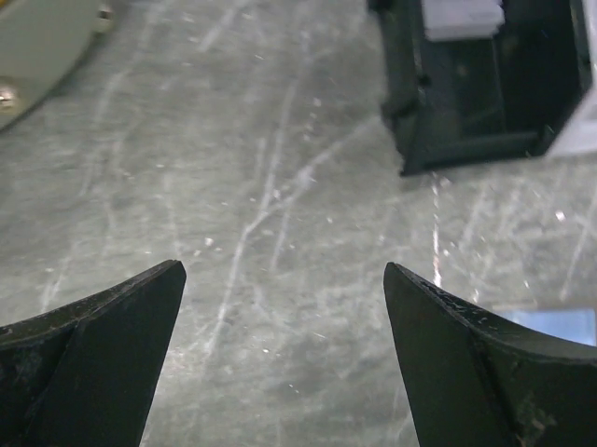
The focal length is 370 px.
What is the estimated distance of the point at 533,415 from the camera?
0.063 m

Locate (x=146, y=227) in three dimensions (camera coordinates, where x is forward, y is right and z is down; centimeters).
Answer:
(29.2, -12.1, 0.1)

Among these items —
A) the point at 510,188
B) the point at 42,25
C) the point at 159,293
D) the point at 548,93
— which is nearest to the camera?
the point at 159,293

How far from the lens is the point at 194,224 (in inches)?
11.63

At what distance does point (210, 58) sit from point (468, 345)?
0.286 metres

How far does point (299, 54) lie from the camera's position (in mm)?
299

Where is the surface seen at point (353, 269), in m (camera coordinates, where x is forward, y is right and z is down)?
(0.308, 0.047, 0.037)

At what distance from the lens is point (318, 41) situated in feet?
0.983

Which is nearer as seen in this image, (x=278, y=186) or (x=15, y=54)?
(x=15, y=54)

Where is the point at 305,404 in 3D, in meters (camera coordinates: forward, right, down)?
(0.309, 0.007, 0.152)

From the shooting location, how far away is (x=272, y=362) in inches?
12.00

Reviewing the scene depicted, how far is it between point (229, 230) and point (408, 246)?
0.151 metres

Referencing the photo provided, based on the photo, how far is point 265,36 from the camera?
0.970ft

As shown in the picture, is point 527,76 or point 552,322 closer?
point 527,76

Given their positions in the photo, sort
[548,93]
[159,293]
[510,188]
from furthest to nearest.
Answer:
[510,188] > [548,93] > [159,293]

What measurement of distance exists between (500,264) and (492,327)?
0.877ft

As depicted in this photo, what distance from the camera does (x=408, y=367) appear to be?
12.7cm

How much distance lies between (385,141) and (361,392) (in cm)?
21.6

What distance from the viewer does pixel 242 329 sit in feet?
0.989

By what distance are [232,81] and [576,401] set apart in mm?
295

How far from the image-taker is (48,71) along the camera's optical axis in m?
0.246

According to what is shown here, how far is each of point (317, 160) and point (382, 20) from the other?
12.5 cm

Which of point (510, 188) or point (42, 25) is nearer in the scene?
point (42, 25)
